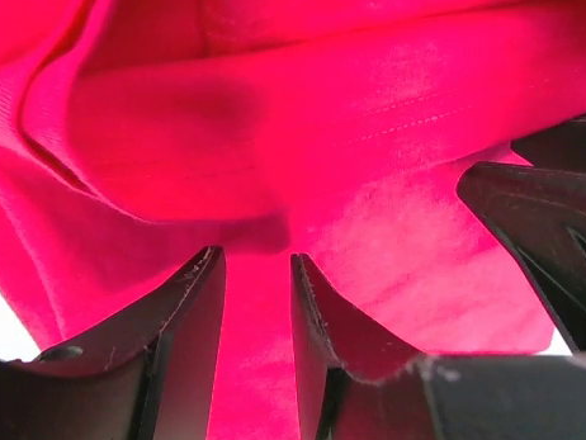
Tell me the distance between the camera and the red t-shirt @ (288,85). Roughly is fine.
124 millimeters
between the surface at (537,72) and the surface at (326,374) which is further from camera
the surface at (537,72)
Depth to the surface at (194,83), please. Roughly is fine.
118 millimeters
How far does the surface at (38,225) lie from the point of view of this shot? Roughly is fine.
129 millimeters
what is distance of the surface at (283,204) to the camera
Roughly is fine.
134 millimeters
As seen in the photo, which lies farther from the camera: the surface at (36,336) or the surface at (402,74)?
the surface at (36,336)
